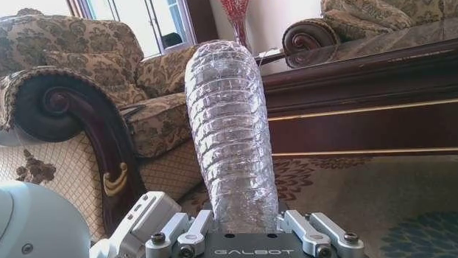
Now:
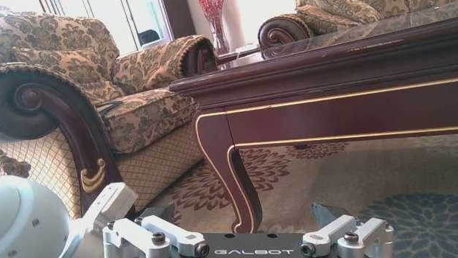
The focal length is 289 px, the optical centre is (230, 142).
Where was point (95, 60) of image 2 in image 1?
[120, 63]
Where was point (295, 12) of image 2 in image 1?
[321, 16]
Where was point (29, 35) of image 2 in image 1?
[58, 38]
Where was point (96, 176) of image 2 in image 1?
[118, 180]
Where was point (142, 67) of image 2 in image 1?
[165, 70]
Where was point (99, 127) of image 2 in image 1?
[123, 130]
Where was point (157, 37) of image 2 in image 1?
[180, 41]
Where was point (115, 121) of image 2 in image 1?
[139, 126]
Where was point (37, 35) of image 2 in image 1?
[66, 38]
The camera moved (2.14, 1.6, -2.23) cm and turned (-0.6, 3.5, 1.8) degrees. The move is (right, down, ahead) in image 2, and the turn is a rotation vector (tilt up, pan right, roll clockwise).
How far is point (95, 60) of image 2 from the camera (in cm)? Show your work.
In image 1: (120, 63)
Lens distortion: small
Without the rotation = (120, 63) rotated by (0.6, -3.5, -1.8) degrees = (96, 62)
Shift in y = 62 - 60 = 2 px, too small to triangulate
Depth by eye ≈ 160.0 cm
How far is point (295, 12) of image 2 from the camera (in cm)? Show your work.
In image 1: (321, 16)
Lens distortion: small
Without the rotation = (321, 16) rotated by (0.6, -3.5, -1.8) degrees = (298, 12)
Shift in x = 298 - 295 = 3 px, too small to triangulate
Depth by eye ≈ 182.2 cm
